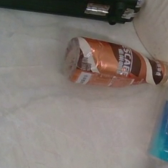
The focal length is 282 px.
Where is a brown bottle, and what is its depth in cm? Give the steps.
Location: (114, 65)
Opposite edges: (119, 86), (123, 46)
Size in pixels = sqrt((123 - 119)^2 + (86 - 46)^2) = 40 px
Physical size ≈ 5.3 cm
Depth = focal length * physical size / size in pixels = 282 * 5.3 / 40 = 37.4 cm
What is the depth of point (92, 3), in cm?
38.1
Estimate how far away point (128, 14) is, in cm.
41.1
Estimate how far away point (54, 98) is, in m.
0.38
